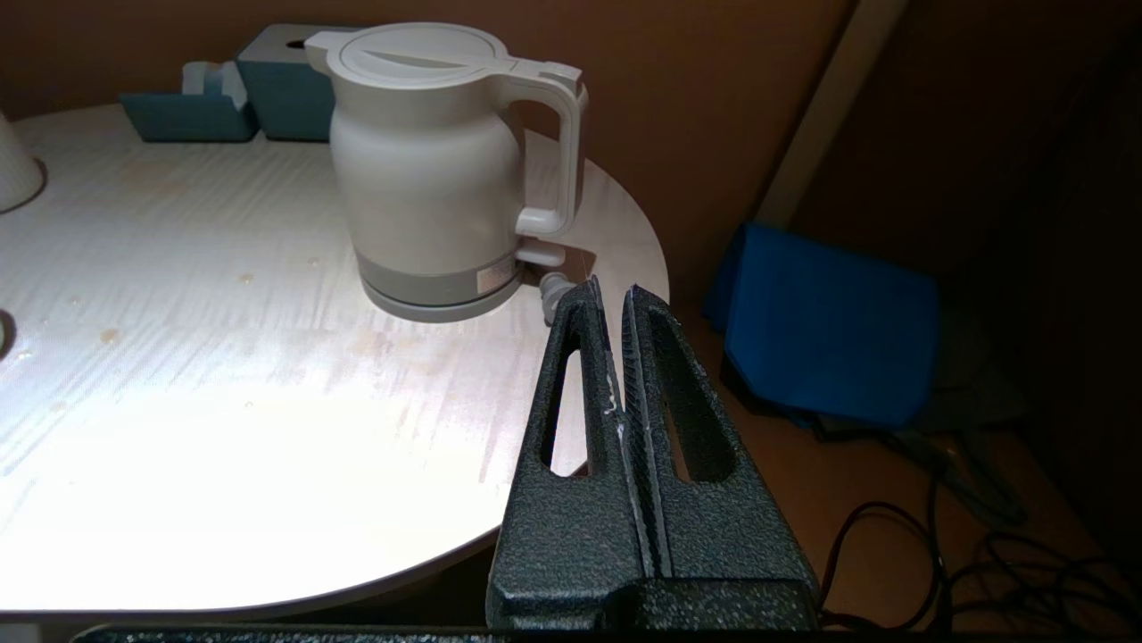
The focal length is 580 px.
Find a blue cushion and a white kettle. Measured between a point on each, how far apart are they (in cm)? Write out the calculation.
Blue cushion: pixel (834, 313), depth ≈ 75.4 cm
White kettle: pixel (430, 81), depth ≈ 33.8 cm
Offset across the image ≈ 44.9 cm
Depth offset = 75.4 − 33.8 = 41.6 cm
Total distance = √(offset across the image² + depth offset²) = √(44.9² + 41.6²) = 61.2 cm
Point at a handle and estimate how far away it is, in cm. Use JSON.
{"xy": [545, 83], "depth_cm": 35.8}
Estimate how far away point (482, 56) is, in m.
0.364
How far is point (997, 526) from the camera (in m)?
0.657
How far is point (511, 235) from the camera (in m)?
0.427
